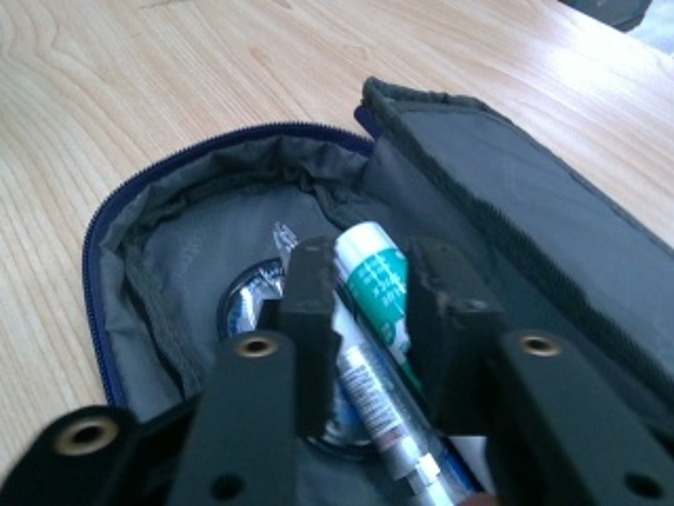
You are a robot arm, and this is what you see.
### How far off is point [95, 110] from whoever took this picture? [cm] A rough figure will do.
I'd say 25 centimeters.

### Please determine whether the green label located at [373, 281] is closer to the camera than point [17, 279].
yep

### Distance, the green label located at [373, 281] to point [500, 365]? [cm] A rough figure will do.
roughly 9 centimeters

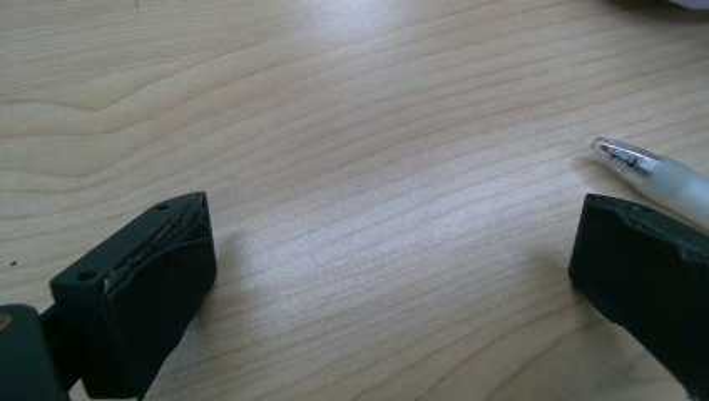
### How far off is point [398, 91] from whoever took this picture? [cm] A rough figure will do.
I'd say 12 centimeters.

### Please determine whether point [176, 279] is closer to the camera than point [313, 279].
yep

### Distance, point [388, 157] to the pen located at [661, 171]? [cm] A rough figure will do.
roughly 7 centimeters

